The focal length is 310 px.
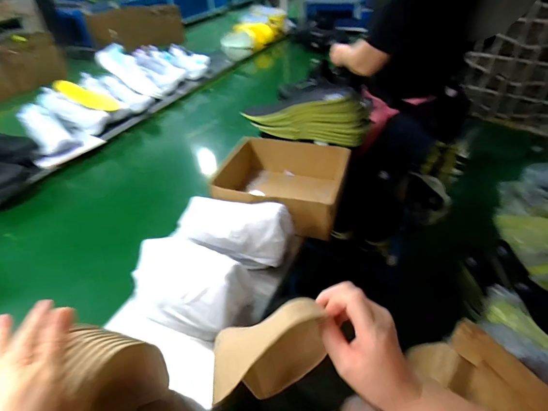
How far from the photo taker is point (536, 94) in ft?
5.238

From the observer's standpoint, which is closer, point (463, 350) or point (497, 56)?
point (463, 350)

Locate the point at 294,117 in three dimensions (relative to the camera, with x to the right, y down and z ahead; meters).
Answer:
(0.049, -0.210, 0.735)

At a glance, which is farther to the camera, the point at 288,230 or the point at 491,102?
the point at 491,102

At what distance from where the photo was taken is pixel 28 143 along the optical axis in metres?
0.903

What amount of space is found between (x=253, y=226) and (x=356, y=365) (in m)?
0.296

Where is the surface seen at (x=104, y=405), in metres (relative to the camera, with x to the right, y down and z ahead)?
(-0.208, 0.245, 0.377)

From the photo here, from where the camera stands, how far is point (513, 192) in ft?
4.843

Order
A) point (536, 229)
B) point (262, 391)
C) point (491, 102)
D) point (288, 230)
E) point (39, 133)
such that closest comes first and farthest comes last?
1. point (262, 391)
2. point (288, 230)
3. point (39, 133)
4. point (536, 229)
5. point (491, 102)

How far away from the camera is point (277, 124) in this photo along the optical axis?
2.493 feet

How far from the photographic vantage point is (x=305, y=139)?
29.83 inches

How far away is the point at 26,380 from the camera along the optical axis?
0.235m

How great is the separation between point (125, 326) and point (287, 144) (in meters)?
0.522

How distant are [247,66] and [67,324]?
178.6cm

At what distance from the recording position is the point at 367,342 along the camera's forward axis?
0.881ft

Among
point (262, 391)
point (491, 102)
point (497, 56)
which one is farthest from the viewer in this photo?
point (491, 102)

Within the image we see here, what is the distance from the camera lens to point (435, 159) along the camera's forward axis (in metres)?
1.623

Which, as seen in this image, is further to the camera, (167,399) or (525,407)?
(525,407)

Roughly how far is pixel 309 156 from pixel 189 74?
0.862 metres

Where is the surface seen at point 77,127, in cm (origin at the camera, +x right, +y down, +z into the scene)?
(-66.6, -26.4, 104.3)

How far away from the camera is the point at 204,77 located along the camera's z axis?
1.366 metres

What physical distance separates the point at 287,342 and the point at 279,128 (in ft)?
1.728

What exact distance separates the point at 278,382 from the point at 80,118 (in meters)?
1.044
